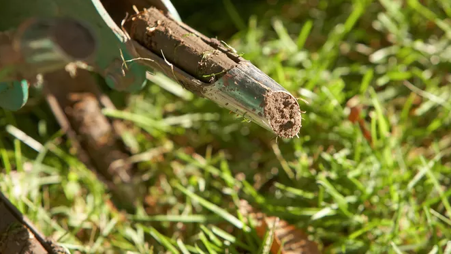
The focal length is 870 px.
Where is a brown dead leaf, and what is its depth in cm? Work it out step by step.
Position in the image: (358, 117)
Endpoints: (350, 99), (371, 144)
Span in pixels = √((371 − 350)² + (144 − 99)²) = 50 px
Real span ≈ 2.6 cm
Depth = focal length × real span / span in pixels = 870 × 2.6 / 50 = 45.2 cm
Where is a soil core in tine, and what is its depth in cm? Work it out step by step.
Position in the image: (283, 113)
Endpoints: (273, 92), (293, 136)
Span in pixels = √((293 − 273)² + (136 − 92)²) = 48 px
Real span ≈ 1.8 cm
Depth = focal length × real span / span in pixels = 870 × 1.8 / 48 = 32.6 cm
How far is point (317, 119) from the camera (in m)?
0.448
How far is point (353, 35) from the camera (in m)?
0.520
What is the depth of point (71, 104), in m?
0.448
